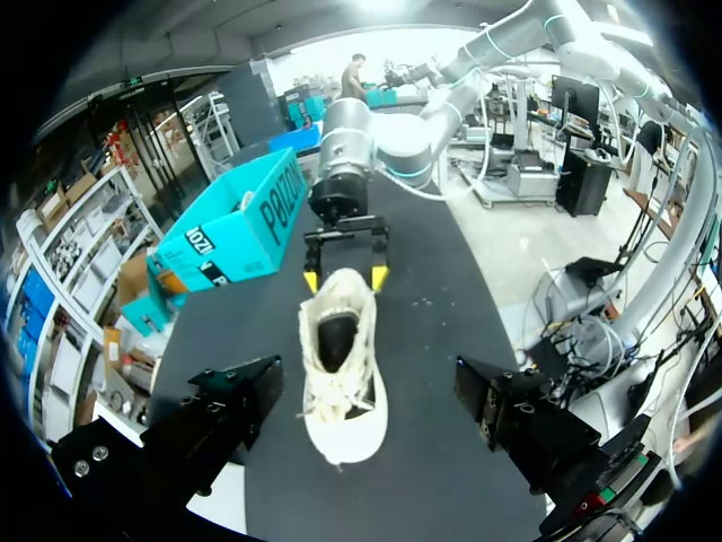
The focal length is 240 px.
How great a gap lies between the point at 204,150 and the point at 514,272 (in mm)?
4227

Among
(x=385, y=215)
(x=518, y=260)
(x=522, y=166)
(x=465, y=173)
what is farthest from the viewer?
(x=465, y=173)

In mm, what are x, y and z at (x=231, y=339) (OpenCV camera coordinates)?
(-250, 113, 377)

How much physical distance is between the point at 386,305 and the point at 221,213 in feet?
2.04

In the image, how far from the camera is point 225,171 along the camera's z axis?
2938 millimetres

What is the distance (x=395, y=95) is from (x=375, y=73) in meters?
2.03

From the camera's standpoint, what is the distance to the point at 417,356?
0.30 metres

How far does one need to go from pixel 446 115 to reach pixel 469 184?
1740 millimetres

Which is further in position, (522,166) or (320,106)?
(320,106)

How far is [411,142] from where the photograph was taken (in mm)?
368

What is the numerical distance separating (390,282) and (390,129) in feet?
0.91

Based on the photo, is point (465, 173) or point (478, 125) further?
point (478, 125)

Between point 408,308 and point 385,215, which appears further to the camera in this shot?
point 385,215

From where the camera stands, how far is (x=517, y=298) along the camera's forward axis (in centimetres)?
111.0

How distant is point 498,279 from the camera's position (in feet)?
4.01

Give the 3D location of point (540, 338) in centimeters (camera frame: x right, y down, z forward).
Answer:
(76.7, 26.8, 83.2)

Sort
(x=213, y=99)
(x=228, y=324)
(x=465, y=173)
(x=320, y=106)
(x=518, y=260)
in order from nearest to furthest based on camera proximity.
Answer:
(x=228, y=324) < (x=518, y=260) < (x=320, y=106) < (x=465, y=173) < (x=213, y=99)

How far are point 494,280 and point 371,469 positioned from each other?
1252 mm

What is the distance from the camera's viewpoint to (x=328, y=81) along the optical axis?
3.58 meters

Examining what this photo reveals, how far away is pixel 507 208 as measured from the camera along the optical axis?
1643mm

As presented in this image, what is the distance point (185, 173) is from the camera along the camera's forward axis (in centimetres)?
264.0

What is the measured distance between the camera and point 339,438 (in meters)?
0.20

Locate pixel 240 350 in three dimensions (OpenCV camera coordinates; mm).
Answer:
(-220, 126, 358)
